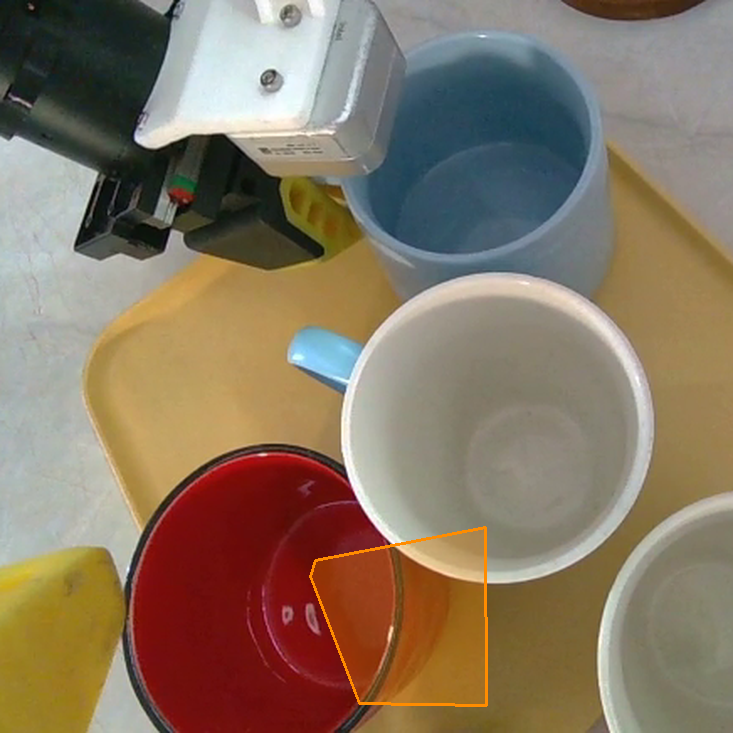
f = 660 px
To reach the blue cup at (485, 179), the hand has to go right.
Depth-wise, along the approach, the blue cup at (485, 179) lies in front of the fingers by 0.22 m.
